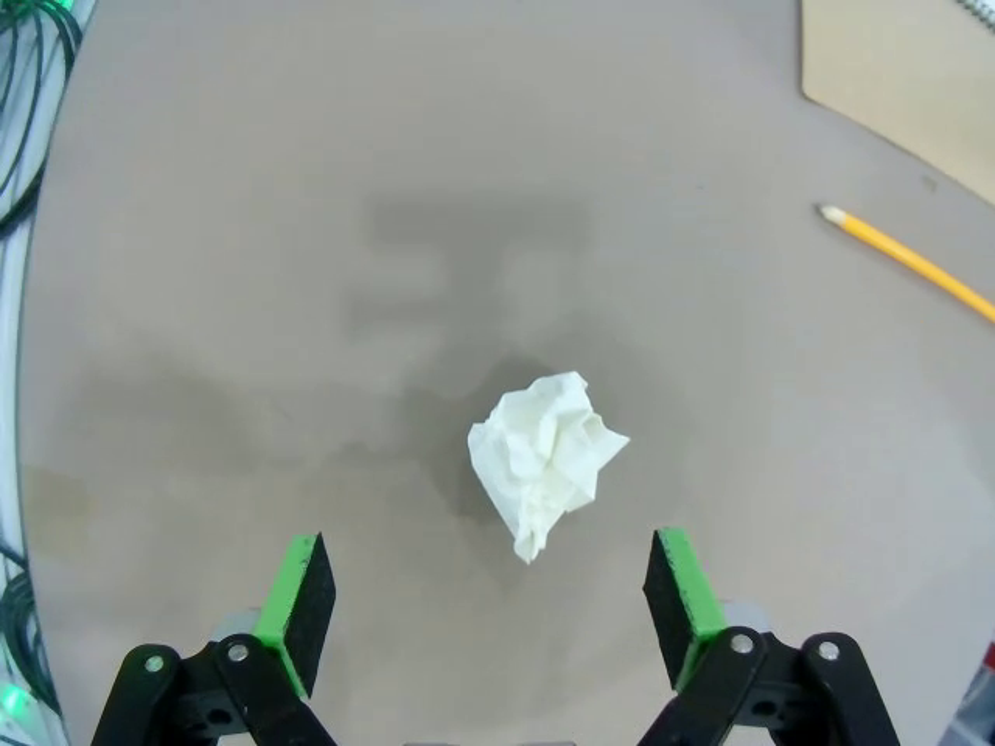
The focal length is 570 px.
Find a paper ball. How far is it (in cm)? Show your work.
Pixel: (549, 451)
Endpoints: (493, 502), (591, 404)
Apparent size = sqrt((591 - 493)^2 + (502 - 404)^2) = 139 px
Physical size ≈ 4.6 cm
Distance from the camera = focal length * physical size / apparent size = 570 * 4.6 / 139 = 18.9 cm
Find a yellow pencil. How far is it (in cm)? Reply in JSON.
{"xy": [913, 261], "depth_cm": 21.0}
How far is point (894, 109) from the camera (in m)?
0.20
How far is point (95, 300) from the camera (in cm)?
18.4
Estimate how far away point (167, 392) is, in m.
0.19
